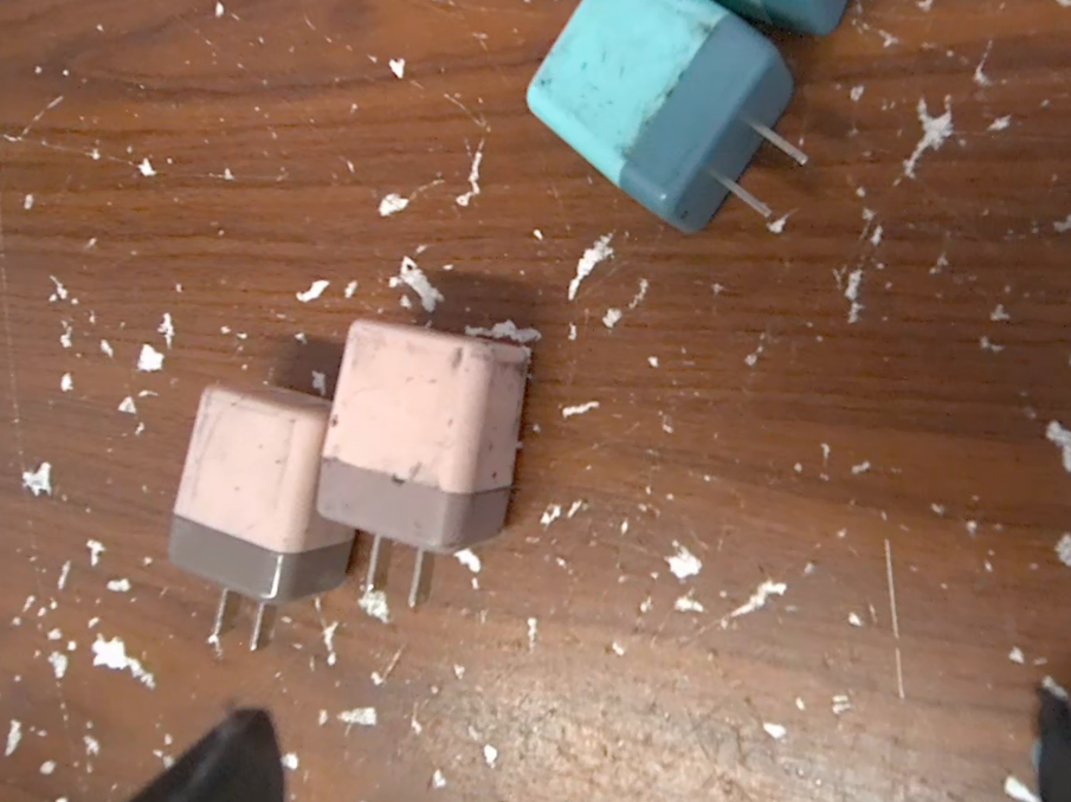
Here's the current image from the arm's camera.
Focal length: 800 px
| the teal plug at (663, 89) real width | 5.0 cm |
